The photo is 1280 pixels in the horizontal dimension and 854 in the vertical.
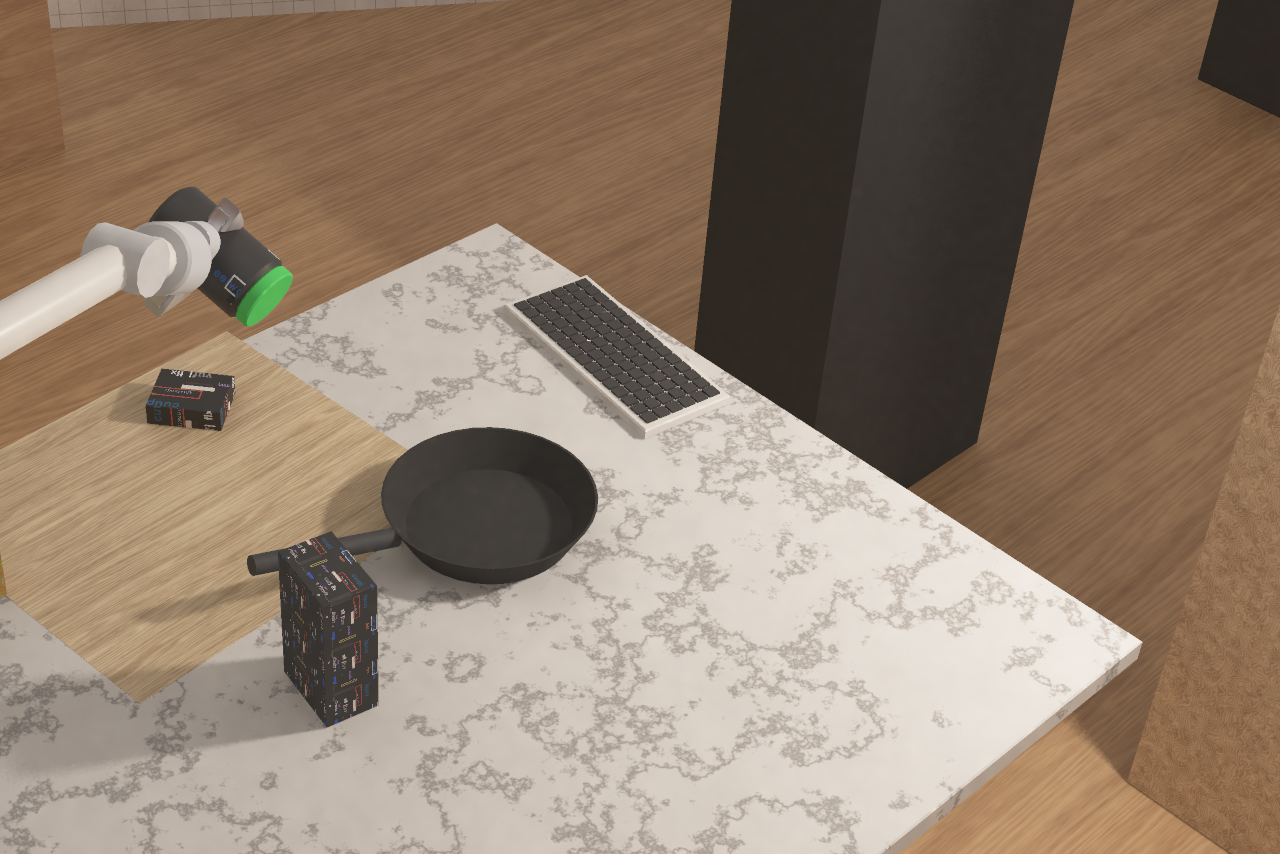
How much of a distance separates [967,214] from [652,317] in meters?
0.876

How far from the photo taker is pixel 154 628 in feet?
7.124

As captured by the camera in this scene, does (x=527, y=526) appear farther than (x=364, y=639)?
Yes

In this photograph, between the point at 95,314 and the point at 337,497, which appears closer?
the point at 337,497

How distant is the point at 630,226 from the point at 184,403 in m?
1.990

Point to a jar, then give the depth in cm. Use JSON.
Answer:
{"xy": [234, 264], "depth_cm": 214.3}

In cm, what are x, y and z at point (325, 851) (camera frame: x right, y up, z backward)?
(-29.6, -39.9, -195.9)

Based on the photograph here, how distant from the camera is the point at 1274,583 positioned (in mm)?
2822

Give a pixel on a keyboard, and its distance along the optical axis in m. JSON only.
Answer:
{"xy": [616, 356], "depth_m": 2.568}

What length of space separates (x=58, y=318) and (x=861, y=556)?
93.8cm

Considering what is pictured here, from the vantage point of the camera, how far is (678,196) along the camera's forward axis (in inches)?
173.51

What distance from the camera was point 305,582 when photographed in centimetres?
200.0

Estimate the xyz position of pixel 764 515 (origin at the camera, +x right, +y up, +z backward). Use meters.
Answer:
(0.142, -0.101, -2.380)

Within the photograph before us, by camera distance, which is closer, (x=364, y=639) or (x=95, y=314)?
(x=364, y=639)

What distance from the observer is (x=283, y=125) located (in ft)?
14.829

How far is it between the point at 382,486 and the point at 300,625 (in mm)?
292

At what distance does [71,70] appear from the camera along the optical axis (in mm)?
4639

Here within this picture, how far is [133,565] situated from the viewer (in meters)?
2.243

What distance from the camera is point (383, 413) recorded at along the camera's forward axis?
2.476m
